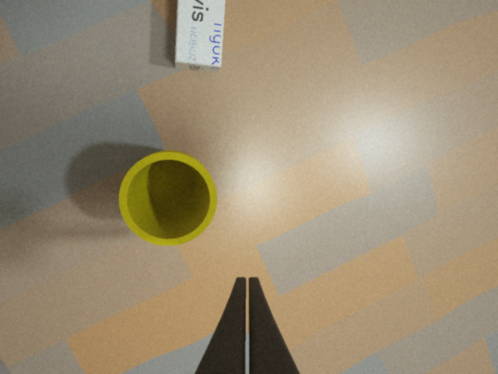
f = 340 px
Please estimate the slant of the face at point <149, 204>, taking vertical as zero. Approx. 10 degrees
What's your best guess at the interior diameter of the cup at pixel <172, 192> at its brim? Approx. 4.1cm
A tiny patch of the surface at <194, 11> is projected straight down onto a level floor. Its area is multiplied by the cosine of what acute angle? Approx. 0 degrees
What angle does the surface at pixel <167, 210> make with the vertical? Approx. 12 degrees
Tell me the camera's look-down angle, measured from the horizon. Approx. 75 degrees
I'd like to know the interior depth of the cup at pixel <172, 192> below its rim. Approx. 5.2cm
